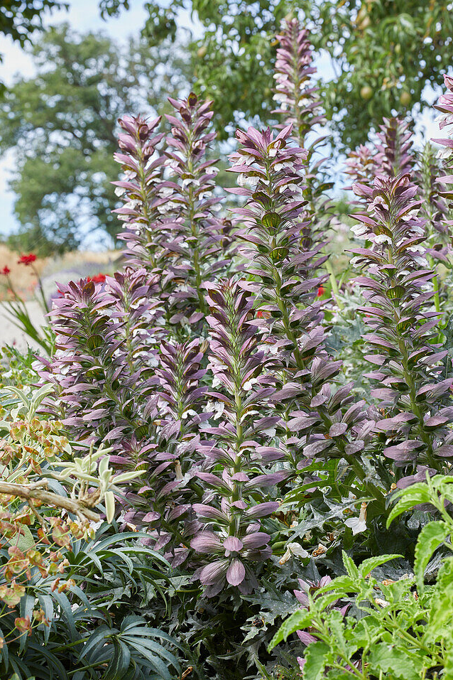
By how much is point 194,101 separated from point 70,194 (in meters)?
24.9

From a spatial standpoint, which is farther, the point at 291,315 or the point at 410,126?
the point at 410,126

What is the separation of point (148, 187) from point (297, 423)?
1.23 m

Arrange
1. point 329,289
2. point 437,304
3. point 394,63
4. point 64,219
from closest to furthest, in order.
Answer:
point 437,304
point 329,289
point 394,63
point 64,219

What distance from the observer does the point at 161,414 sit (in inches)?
72.3

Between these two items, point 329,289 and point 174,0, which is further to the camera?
point 174,0

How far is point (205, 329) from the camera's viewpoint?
2341mm

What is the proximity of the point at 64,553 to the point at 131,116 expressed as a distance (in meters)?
1.70

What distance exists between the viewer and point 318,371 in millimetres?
1587

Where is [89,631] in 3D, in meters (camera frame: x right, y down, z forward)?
(-0.35, 0.74, 1.50)

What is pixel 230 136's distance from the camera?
24.5 ft

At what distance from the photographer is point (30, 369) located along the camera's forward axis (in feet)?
10.2

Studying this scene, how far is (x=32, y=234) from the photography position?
2502 cm

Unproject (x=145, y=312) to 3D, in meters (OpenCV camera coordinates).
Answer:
(-0.27, -0.09, 2.01)

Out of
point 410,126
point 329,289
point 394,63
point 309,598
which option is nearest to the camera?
point 309,598

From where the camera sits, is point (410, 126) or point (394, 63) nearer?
point (410, 126)

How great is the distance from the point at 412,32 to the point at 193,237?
4405mm

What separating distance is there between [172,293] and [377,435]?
0.96m

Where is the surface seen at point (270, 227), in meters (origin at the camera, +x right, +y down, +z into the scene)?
(0.12, -0.30, 1.63)

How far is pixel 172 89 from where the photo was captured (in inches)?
1146

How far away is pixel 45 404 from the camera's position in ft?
6.77

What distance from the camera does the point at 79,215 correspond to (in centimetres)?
2573

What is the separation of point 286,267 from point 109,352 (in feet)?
1.80
